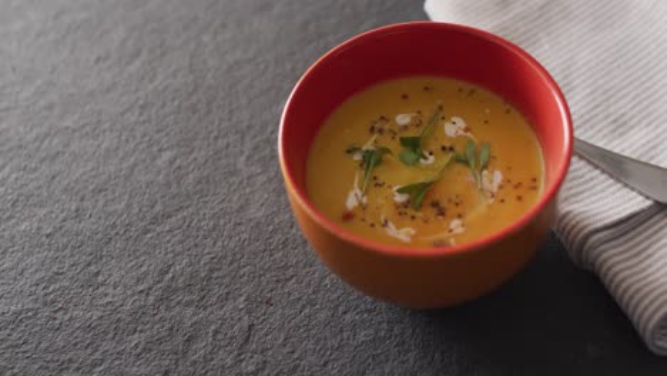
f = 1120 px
distance from the green herb garnish at 416,143 to the bowl rim at 429,249: 7.4 cm
est. distance the creamy vegetable soup at 424,163 to the spot at pixel 248,148: 12.7 cm
farther from viewpoint the creamy vegetable soup vs the spot at pixel 242,33: the spot at pixel 242,33
